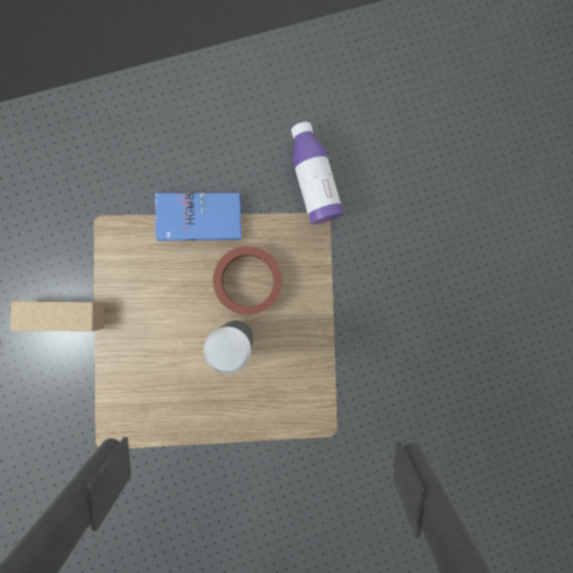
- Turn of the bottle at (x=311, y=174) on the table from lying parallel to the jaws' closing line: 74 deg
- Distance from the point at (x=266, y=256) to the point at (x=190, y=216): 12.5 cm
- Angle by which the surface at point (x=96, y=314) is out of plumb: 2 deg
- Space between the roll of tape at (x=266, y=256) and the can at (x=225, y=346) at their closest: 1.1 cm
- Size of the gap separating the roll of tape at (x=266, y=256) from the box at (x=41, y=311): 16.1 cm
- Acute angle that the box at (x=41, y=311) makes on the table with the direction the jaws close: 0 deg
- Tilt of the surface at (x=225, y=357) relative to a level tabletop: 0 deg
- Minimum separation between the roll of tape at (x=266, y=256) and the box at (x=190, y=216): 1.3 cm
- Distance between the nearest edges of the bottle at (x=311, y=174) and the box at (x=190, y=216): 8.9 cm
